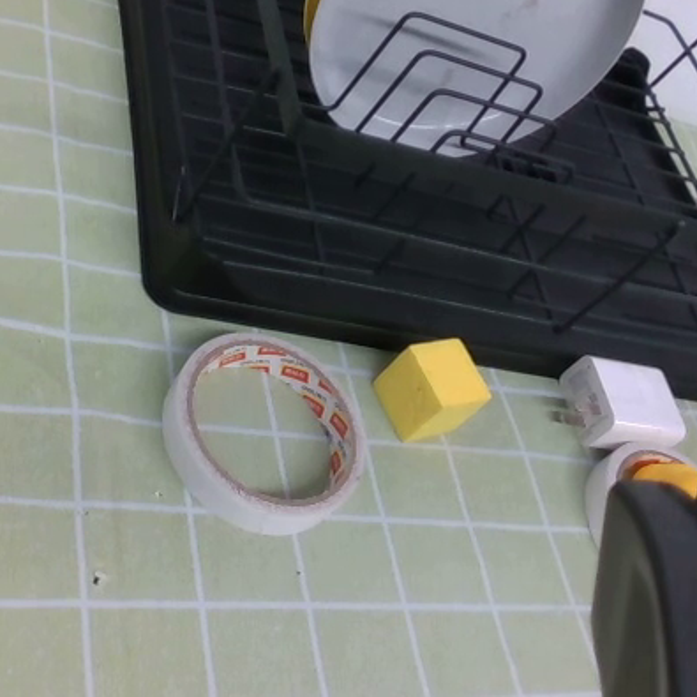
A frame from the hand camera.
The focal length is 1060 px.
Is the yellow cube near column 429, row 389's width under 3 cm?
no

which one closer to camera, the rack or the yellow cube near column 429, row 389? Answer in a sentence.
The yellow cube is closer to the camera.

